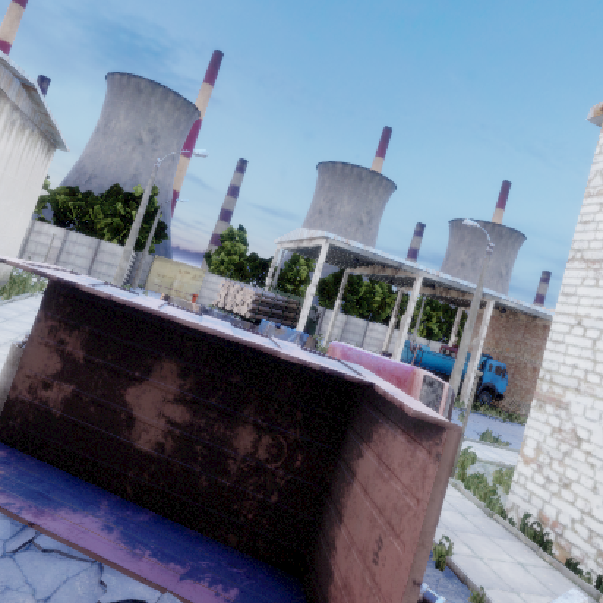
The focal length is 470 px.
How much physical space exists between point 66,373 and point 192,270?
151 ft

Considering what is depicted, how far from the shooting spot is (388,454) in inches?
211

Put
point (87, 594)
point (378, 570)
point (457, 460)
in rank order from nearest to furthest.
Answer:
point (378, 570), point (87, 594), point (457, 460)

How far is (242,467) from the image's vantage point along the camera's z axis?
7178 millimetres

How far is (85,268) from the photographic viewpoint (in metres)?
42.0

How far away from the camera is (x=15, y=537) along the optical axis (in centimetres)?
615

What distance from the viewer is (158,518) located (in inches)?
287

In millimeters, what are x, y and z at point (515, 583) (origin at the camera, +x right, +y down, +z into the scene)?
(3956, 5129, 9107)

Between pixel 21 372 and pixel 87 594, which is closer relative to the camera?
pixel 87 594

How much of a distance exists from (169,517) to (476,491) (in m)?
9.28

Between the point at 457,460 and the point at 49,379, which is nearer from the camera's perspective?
the point at 49,379

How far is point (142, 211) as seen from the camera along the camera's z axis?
2531cm

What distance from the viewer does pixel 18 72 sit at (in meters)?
16.3

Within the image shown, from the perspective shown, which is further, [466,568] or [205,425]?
[466,568]

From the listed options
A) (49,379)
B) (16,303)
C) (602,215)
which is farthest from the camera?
(16,303)

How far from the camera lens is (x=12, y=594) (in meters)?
5.28

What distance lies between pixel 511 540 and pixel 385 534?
7919 mm

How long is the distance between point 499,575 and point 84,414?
802cm

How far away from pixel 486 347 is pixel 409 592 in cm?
4260

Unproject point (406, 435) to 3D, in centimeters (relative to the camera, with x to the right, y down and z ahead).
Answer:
(111, 139, 509)

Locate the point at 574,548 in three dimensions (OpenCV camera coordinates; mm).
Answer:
(5895, 5254, 10572)

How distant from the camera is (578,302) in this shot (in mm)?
11872

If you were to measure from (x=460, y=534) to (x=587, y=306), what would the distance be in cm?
621
